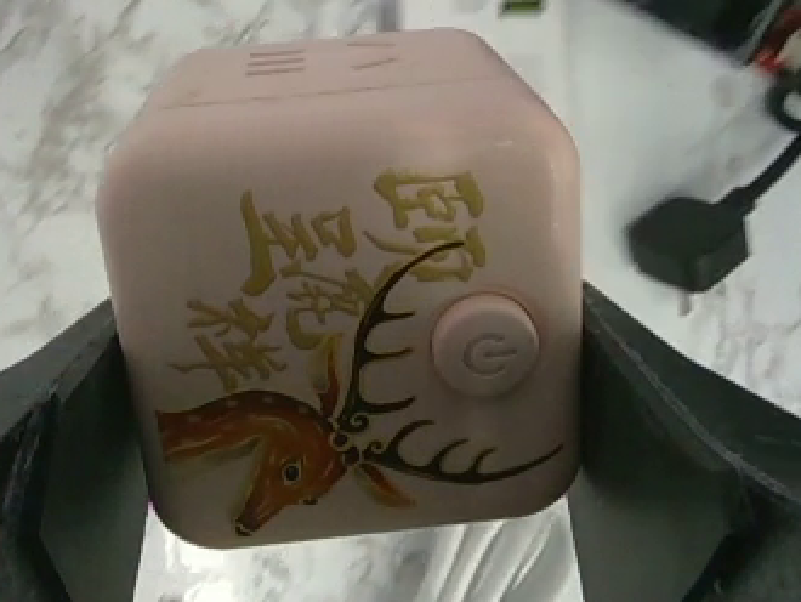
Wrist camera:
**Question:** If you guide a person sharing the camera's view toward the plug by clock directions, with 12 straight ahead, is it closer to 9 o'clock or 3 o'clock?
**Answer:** 3 o'clock.

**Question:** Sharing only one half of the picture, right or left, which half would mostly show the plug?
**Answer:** Right.

